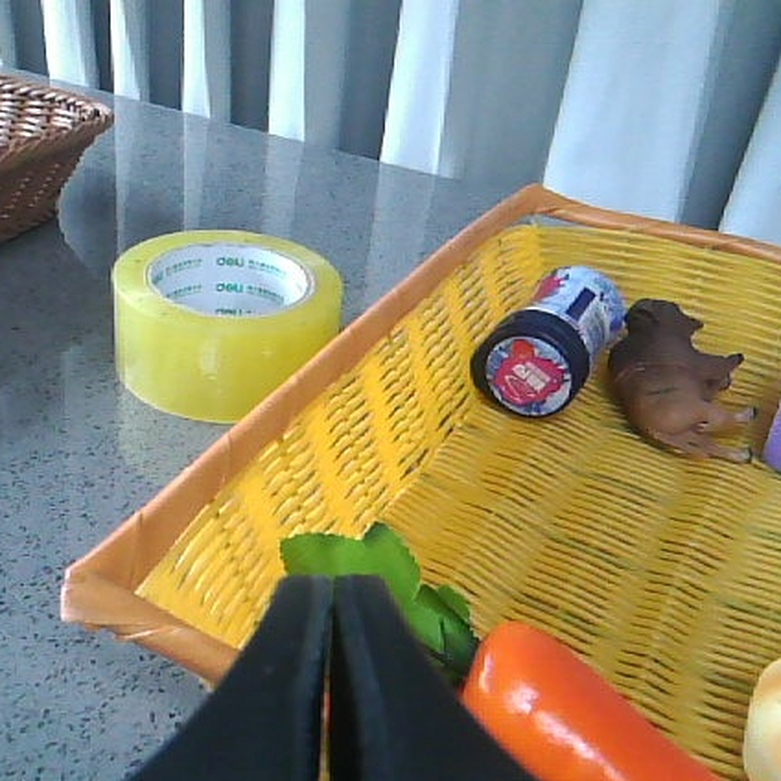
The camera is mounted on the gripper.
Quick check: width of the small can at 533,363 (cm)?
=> 4.2
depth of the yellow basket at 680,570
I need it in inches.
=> 13.7
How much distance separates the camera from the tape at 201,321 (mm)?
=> 401
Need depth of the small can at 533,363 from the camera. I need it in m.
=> 0.400
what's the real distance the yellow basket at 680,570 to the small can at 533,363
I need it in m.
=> 0.107
